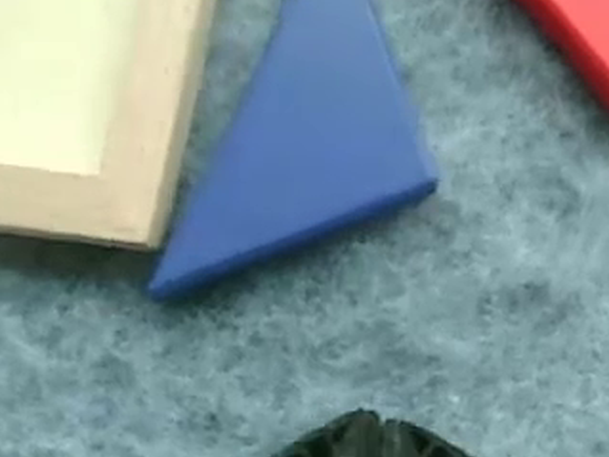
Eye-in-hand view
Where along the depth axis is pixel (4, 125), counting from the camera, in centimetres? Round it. Roughly 15 centimetres
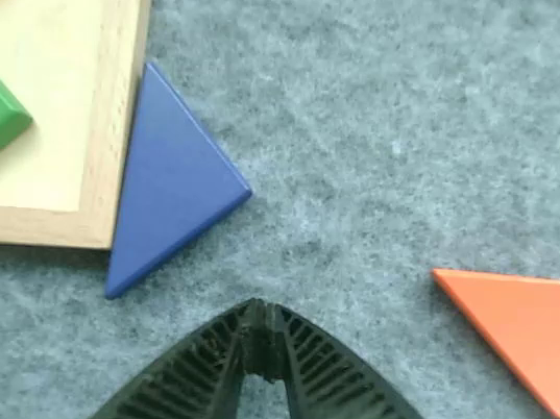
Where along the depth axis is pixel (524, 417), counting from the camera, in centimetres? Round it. Roughly 13 centimetres
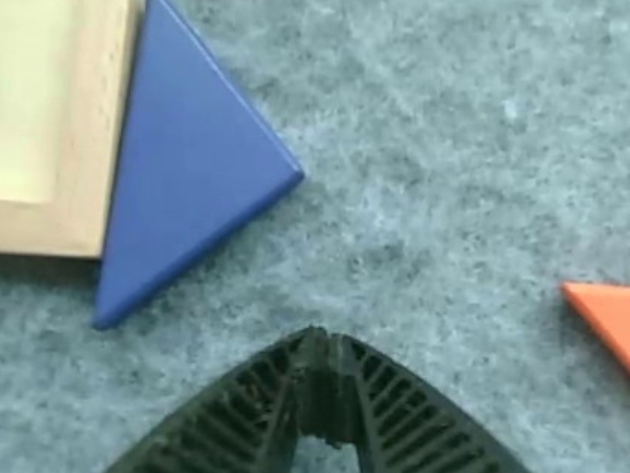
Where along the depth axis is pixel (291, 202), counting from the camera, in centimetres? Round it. Roughly 14 centimetres
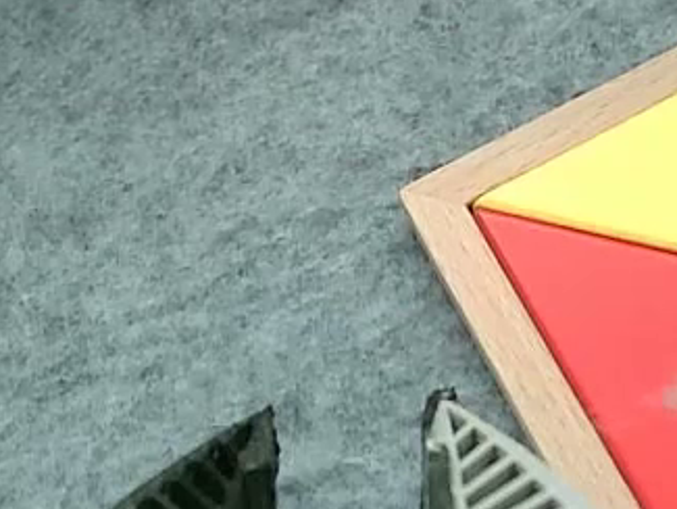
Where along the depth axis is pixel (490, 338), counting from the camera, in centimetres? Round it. Roughly 17 centimetres
